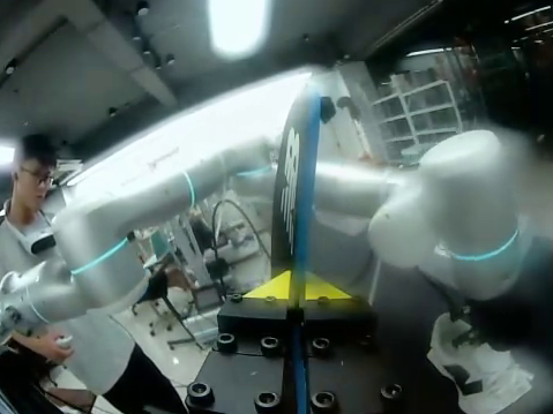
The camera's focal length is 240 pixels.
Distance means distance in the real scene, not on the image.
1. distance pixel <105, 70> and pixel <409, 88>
approximately 4.89 meters
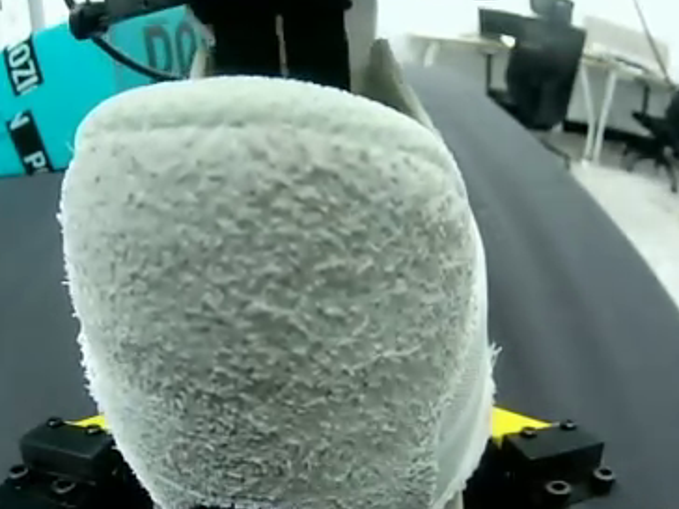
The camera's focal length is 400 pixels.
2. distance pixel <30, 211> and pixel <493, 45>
approximately 2.57 meters
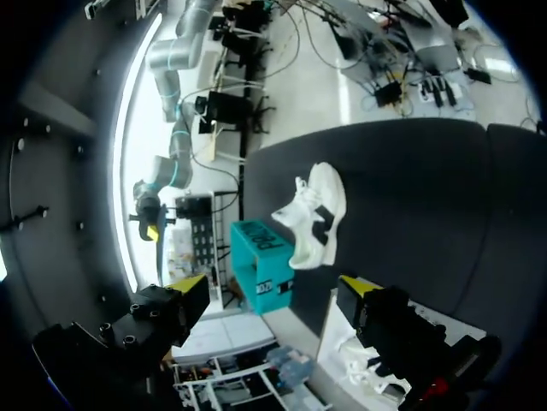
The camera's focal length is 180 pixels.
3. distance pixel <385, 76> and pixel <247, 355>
approximately 3.85 meters
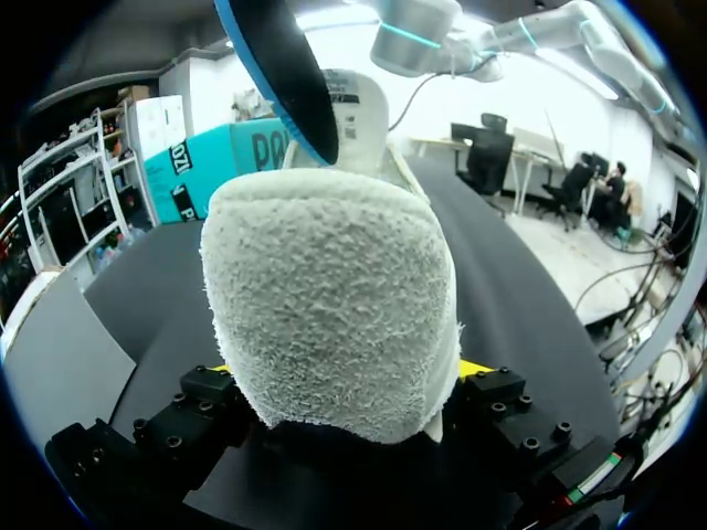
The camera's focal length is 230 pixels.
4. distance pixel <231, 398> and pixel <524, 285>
approximately 0.24 meters
